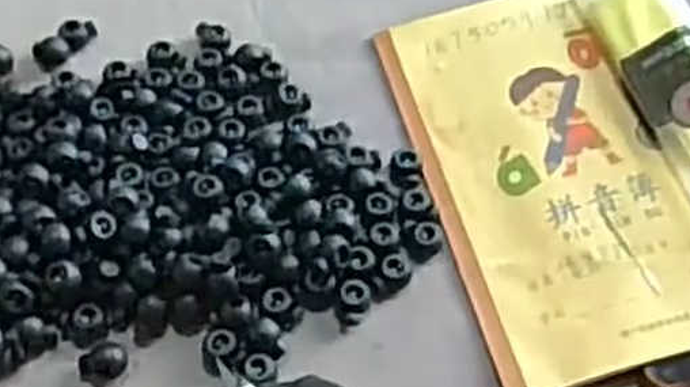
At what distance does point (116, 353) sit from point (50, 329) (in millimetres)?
33

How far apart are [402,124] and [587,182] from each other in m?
0.093

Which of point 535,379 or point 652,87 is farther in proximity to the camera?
point 652,87

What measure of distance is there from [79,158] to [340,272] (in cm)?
13.3

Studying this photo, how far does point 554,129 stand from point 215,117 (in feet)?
0.536

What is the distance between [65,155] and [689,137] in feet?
0.948

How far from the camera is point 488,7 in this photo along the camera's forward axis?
21.85 inches

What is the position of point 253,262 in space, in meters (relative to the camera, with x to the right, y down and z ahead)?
(-0.039, 0.030, 0.459)

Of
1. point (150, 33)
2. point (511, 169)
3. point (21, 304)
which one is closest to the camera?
point (21, 304)

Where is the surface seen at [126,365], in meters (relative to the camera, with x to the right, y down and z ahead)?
(-0.091, 0.072, 0.450)

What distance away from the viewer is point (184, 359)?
0.454m

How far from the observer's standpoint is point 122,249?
462mm

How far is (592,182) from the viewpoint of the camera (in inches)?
19.29

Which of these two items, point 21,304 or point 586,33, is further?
point 586,33

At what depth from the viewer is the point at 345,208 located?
48.1 cm

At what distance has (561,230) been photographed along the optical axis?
0.479 m

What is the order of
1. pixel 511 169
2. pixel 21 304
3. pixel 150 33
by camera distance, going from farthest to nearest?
pixel 150 33, pixel 511 169, pixel 21 304

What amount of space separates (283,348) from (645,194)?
7.06 inches

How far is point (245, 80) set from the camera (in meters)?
0.525

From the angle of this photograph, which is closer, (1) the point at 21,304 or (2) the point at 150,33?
(1) the point at 21,304

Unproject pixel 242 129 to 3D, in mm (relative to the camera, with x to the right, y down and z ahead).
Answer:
(-49, -31, 509)

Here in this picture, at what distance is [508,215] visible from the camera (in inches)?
19.14

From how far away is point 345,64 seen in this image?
540 millimetres
